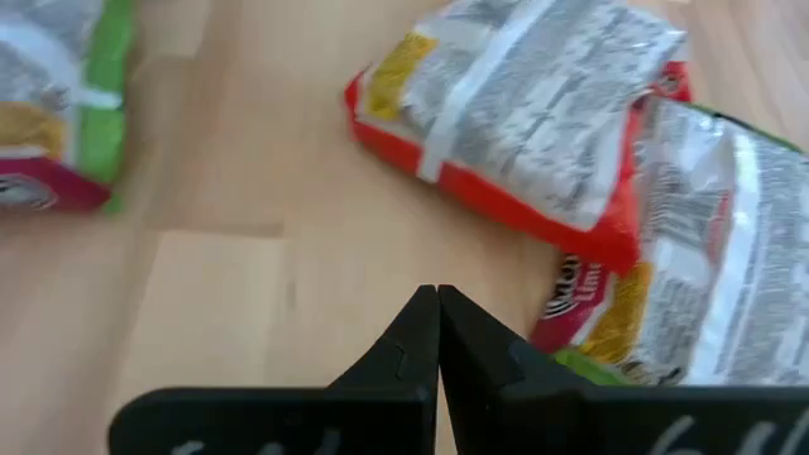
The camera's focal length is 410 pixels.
(1) What is the two-direction offset between the gripper axis and the packet located at (489,106), in metres? Tell me briefly.
Solution: About 0.020 m right and 0.046 m up.
(2) The packet located at (489,106) — how far ahead of the fingertips along the approach axis, in metres? Tell me briefly.
Solution: 0.050 m in the pointing direction.
